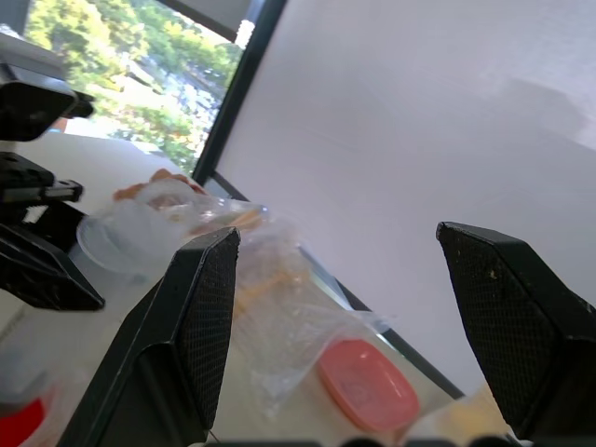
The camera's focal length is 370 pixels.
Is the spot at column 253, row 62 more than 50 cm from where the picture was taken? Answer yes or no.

yes

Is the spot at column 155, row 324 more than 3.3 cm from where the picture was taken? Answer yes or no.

yes

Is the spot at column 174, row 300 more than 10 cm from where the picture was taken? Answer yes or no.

no

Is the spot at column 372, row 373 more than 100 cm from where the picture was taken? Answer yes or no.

no

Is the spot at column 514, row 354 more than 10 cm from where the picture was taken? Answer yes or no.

no

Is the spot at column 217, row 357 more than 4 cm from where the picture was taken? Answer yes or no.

yes

